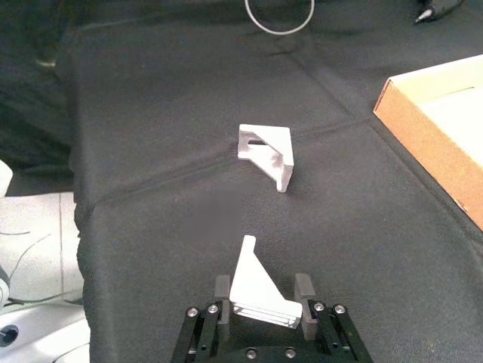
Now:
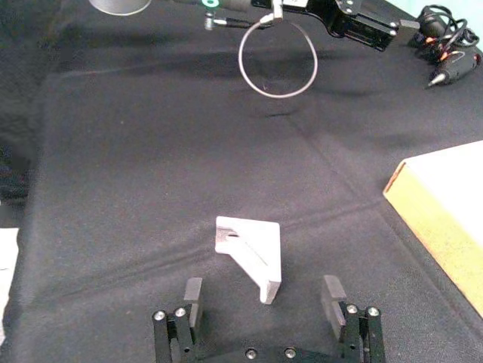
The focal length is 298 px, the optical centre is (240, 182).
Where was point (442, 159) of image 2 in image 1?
[422, 76]
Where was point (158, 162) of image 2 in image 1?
[181, 96]
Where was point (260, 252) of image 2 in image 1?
[276, 146]
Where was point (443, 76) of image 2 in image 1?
[429, 11]
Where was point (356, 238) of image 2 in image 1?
[351, 145]
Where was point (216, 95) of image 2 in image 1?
[224, 39]
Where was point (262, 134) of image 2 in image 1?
[267, 69]
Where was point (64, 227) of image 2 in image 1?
[112, 147]
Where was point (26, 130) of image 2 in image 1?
[32, 98]
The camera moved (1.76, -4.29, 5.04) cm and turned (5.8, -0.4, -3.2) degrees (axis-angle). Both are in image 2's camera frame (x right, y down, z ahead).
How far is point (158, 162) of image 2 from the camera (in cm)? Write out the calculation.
Match in image 1: (181, 96)
Lens distortion: small
With the camera's turn undone = (181, 96) rotated by (-5.8, 0.4, 3.2) degrees = (188, 125)
Parallax in y = 125 - 162 = -37 px
Pixels from centre = 125 - 182 = -57 px
Depth = (focal length × move down - pixels from centre × move ahead) / parallax = (298 × (-4.29) - (-57) × 5.04) / (-37) = (-1278.42 - (-287.28)) / (-37) = -991.14 / (-37) = 26.8 cm
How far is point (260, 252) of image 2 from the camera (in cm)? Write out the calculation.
Match in image 1: (276, 146)
Lens distortion: small
With the camera's turn undone = (276, 146) rotated by (-5.8, 0.4, 3.2) degrees = (279, 178)
Parallax in y = 178 - 252 = -74 px
Pixels from centre = 178 - 182 = -4 px
Depth = (focal length × move down - pixels from centre × move ahead) / parallax = (298 × (-4.29) - (-4) × 5.04) / (-74) = (-1278.42 - (-20.16)) / (-74) = -1258.26 / (-74) = 17.0 cm
